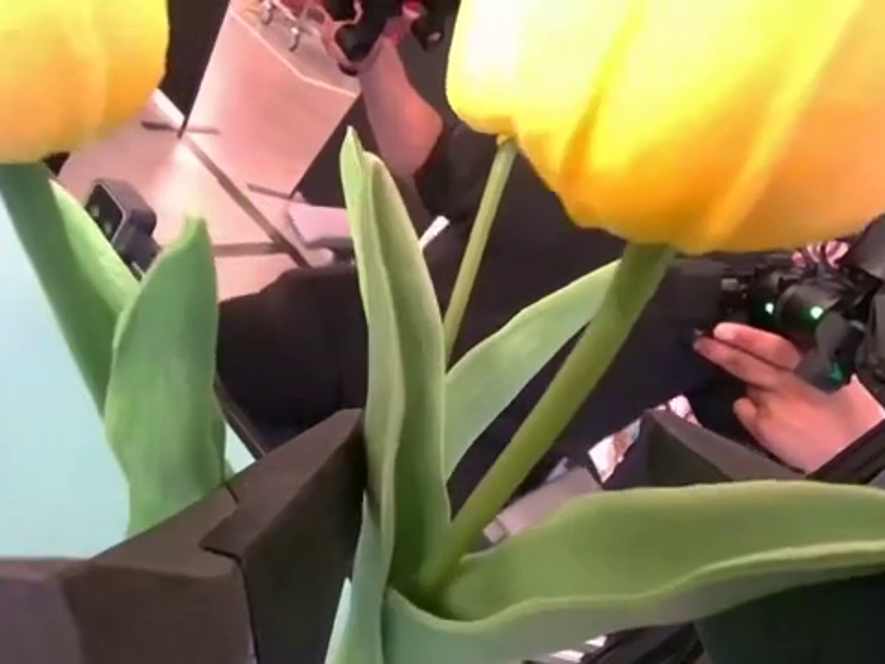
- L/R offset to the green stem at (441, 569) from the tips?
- Left 1.2 cm
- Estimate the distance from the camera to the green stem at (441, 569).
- 8.9 cm
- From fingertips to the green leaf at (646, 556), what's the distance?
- 3.7 cm
